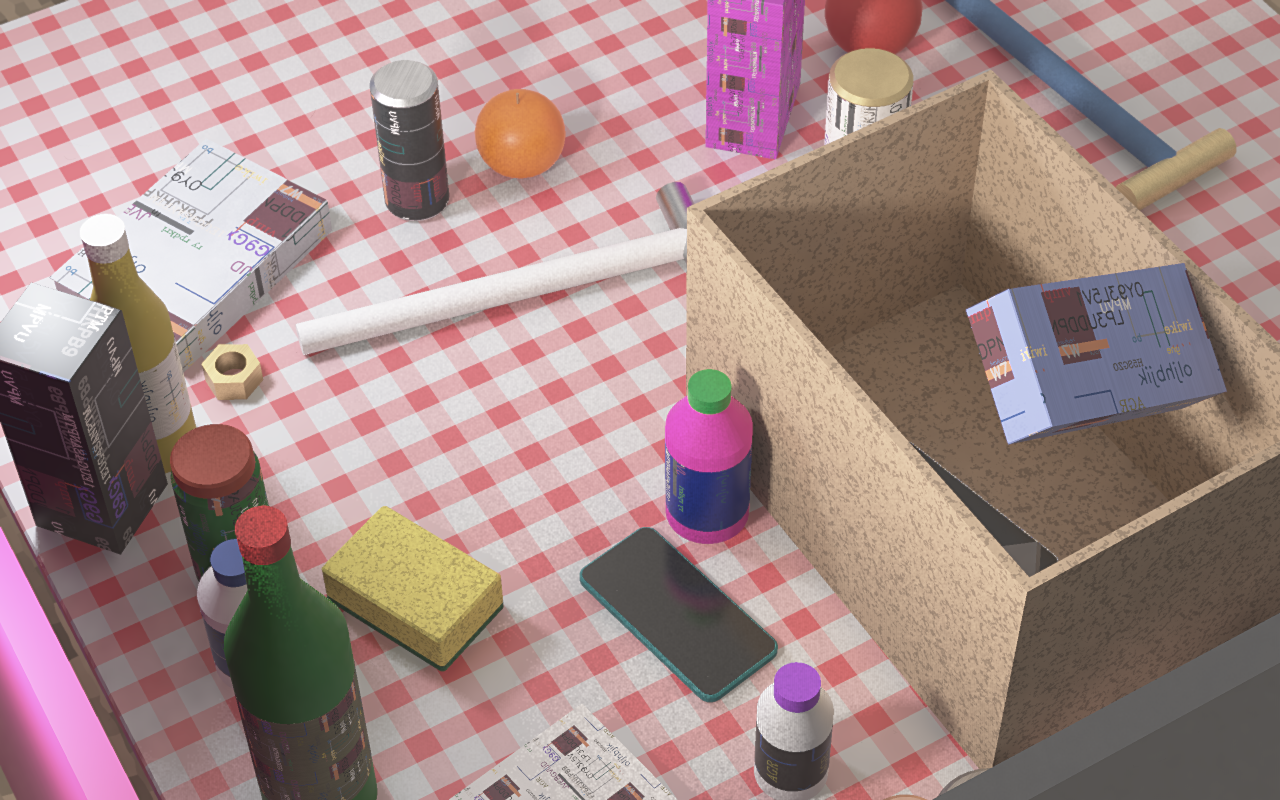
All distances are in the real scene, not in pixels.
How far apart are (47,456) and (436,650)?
0.304m

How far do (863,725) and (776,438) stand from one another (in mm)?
208

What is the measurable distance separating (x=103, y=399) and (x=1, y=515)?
101.5 centimetres

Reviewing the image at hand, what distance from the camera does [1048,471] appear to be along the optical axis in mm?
1763

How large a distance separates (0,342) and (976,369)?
723mm

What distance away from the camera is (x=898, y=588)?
159.7 centimetres

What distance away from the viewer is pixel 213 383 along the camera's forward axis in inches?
71.08

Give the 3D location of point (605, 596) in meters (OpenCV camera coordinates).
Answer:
(-0.024, 0.139, 1.689)

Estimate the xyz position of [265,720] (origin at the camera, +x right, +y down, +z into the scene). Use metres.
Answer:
(-0.229, 0.196, 1.460)

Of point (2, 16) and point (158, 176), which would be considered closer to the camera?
point (158, 176)

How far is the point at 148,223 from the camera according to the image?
1.891m

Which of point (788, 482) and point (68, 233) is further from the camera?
point (68, 233)

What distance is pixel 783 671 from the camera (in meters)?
1.528

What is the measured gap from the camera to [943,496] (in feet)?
4.846

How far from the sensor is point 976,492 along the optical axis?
175.2cm

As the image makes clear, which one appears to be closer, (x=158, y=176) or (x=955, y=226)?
(x=955, y=226)

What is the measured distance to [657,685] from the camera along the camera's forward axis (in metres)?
1.651

